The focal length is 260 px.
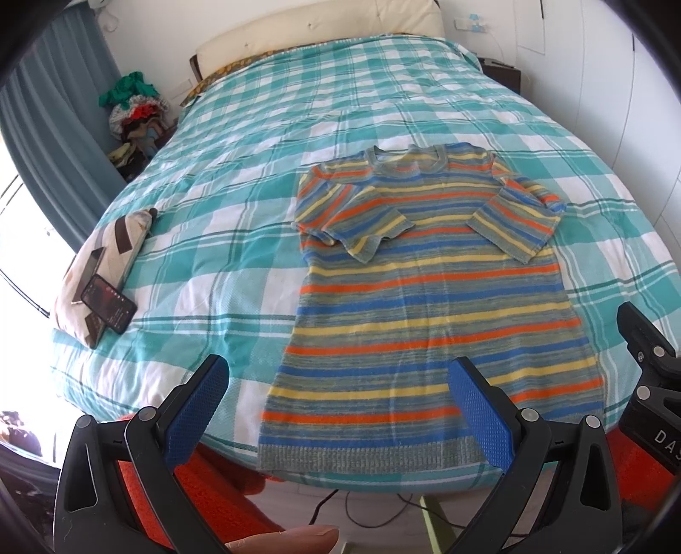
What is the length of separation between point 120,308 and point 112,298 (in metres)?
0.036

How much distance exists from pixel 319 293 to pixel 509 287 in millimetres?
237

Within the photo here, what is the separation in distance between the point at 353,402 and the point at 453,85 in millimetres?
1102

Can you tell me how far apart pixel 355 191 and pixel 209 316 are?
0.306 meters

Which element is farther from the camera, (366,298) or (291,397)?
(366,298)

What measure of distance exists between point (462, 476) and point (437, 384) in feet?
0.328

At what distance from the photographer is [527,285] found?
0.864 feet

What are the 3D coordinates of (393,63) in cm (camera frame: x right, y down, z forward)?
(28.1, -109.7, 95.3)

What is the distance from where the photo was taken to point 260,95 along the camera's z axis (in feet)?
3.569

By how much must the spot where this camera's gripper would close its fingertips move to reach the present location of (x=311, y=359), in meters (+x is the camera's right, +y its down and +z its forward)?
(-0.028, 0.051, 0.147)

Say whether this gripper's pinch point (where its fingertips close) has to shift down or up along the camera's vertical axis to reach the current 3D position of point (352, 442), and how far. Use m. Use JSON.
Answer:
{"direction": "down", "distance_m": 0.116}

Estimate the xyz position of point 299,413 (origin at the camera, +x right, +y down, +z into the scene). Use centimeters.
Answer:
(-3.8, 13.3, 23.9)

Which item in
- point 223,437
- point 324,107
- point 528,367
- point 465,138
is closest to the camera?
point 528,367

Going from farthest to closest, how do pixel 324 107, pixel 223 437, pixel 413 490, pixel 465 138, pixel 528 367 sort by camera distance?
1. pixel 324 107
2. pixel 465 138
3. pixel 223 437
4. pixel 528 367
5. pixel 413 490

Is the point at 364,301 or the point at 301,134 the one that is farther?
the point at 301,134

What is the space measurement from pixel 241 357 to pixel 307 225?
0.213 metres

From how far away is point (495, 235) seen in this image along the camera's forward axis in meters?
0.313

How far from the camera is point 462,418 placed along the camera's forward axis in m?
0.200

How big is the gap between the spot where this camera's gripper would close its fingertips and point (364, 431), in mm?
139

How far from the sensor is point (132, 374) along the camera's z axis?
297 millimetres

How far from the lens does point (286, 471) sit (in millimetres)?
210

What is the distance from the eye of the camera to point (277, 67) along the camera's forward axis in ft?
3.620

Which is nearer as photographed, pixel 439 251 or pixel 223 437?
pixel 223 437

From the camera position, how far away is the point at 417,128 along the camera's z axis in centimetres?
52.6

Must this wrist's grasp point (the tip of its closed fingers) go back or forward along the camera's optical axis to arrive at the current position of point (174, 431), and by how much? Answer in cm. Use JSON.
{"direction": "back", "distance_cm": 7.0}

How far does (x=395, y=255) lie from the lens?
33.4cm

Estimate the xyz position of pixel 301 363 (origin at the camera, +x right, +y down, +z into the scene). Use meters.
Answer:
(-0.039, 0.090, 0.277)
